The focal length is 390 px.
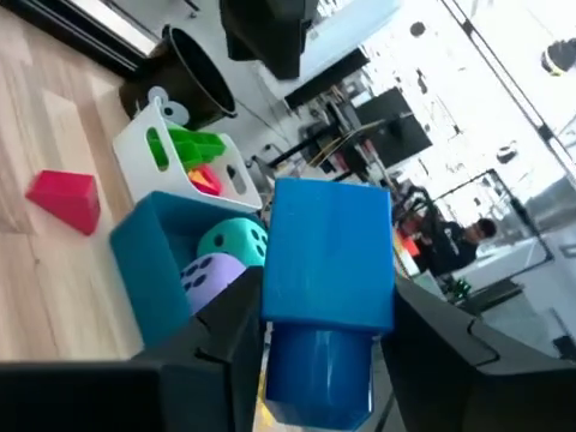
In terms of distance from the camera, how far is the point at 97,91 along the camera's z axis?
0.52 m

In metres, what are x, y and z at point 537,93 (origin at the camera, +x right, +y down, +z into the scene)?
(2.339, -1.155, 3.665)

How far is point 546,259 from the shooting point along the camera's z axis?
363.8 cm

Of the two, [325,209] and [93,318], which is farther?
[93,318]

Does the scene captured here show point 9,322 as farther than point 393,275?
Yes

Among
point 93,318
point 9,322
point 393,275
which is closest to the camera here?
point 393,275

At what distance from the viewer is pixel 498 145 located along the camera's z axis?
3.87 metres

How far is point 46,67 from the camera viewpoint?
1.451 feet

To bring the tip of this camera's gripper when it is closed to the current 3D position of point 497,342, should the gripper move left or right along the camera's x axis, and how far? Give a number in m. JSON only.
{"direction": "right", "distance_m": 0.026}

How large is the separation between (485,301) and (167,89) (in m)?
4.10

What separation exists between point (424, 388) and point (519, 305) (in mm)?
4418

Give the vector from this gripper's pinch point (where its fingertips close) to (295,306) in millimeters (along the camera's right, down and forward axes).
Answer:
(-8, 2, -20)

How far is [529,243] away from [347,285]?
13.968ft

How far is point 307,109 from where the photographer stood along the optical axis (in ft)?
15.36

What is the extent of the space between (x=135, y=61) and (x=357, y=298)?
648 mm

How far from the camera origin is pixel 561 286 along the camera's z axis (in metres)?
3.67

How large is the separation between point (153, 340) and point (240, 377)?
0.32 metres

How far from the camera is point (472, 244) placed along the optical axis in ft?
10.96

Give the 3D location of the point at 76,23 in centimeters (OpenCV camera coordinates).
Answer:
(-28.8, -26.2, 52.4)

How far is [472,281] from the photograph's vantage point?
3864 millimetres

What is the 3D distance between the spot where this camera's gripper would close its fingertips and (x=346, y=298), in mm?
19

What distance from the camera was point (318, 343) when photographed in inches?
3.46

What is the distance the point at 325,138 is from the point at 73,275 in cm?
358.8

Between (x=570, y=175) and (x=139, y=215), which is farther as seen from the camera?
(x=570, y=175)

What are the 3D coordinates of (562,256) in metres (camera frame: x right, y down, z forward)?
(2.586, 0.379, 3.676)

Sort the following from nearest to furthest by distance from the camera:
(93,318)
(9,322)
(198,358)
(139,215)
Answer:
1. (198,358)
2. (9,322)
3. (93,318)
4. (139,215)

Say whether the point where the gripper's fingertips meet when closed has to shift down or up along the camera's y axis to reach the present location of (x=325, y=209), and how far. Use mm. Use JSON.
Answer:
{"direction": "up", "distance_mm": 21}
